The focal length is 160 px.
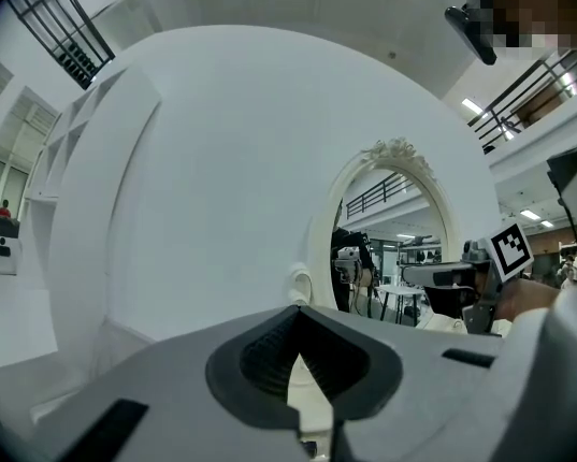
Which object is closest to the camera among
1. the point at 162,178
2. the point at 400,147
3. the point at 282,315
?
the point at 282,315

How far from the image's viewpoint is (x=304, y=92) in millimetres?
542

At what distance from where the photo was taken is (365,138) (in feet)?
1.611

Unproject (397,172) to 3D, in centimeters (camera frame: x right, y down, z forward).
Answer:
(36.5, -19.8, 46.5)

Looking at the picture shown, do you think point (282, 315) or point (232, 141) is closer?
point (282, 315)

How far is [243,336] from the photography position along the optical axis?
0.223 feet

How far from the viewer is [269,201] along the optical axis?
0.471 metres

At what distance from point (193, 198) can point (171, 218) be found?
0.105 m

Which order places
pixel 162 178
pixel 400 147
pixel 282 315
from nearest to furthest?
1. pixel 282 315
2. pixel 400 147
3. pixel 162 178

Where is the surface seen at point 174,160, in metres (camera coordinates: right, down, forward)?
(-0.425, -0.260, 0.506)

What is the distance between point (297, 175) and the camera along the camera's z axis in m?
0.480

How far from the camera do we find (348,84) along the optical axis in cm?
55.0

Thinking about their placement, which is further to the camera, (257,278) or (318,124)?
(318,124)

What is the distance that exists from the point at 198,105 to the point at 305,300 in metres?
0.852

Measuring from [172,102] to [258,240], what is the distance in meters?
0.815

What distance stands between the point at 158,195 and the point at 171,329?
18.21 inches

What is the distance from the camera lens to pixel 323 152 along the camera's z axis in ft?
1.602

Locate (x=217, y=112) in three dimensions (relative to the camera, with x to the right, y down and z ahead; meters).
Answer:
(-0.289, -0.478, 0.537)

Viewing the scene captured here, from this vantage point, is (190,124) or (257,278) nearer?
(257,278)

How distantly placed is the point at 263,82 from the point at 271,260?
75.5cm

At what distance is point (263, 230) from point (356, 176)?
30.4cm

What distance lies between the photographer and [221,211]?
18.55 inches

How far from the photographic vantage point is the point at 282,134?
0.507 meters
